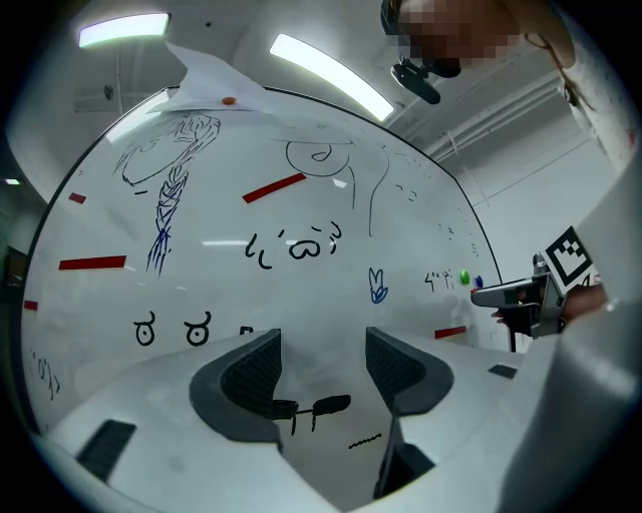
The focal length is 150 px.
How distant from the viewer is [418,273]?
182mm

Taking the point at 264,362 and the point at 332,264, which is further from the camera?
the point at 332,264

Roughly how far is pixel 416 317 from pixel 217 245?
8.53 inches

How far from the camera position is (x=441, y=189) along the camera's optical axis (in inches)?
14.58

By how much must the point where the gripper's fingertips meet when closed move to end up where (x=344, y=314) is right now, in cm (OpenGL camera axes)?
(1.1, 0.3, -1.7)

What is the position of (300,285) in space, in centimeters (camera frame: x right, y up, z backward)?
(-1.8, -2.4, -12.3)

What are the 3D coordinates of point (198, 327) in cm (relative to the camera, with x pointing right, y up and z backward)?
(-8.8, -5.0, -8.3)

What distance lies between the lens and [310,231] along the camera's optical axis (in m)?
0.145

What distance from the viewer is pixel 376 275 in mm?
155

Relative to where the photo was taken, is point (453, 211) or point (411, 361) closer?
point (411, 361)

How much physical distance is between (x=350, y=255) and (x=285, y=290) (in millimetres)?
73

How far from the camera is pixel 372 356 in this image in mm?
82

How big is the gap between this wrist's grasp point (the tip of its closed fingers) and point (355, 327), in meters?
0.028

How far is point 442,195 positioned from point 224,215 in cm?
51.1

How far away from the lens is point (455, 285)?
8.34 inches

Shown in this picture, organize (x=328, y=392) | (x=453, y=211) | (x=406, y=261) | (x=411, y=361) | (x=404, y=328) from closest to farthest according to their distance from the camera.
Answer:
(x=411, y=361) → (x=328, y=392) → (x=404, y=328) → (x=406, y=261) → (x=453, y=211)

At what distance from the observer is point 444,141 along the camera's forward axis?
1262 millimetres

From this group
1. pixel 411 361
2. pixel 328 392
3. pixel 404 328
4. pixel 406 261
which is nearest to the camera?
pixel 411 361

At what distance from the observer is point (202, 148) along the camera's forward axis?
0.444 ft

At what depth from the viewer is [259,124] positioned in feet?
0.614

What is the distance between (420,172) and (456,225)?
0.174 meters

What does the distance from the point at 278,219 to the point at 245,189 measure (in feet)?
0.162

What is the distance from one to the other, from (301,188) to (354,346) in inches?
6.65

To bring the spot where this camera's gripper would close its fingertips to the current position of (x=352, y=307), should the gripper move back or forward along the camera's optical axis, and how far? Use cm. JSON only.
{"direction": "forward", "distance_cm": 2.2}

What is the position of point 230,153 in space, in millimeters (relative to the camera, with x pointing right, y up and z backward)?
(-112, 125, -147)

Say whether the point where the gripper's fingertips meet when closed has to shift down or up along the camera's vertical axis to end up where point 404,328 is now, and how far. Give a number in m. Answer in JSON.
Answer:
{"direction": "down", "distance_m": 0.025}

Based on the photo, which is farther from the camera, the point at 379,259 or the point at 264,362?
the point at 379,259
